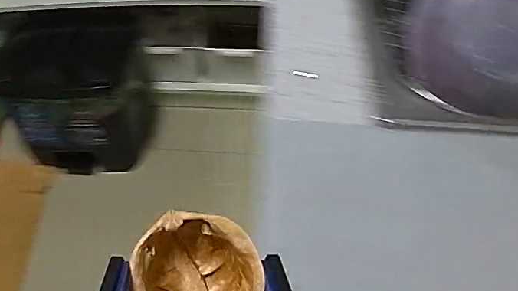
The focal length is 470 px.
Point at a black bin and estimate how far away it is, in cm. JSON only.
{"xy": [69, 75], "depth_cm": 115.9}
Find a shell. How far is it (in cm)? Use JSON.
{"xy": [197, 269], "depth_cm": 11.9}
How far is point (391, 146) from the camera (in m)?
0.355
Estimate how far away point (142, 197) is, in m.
1.352
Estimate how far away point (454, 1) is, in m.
0.409
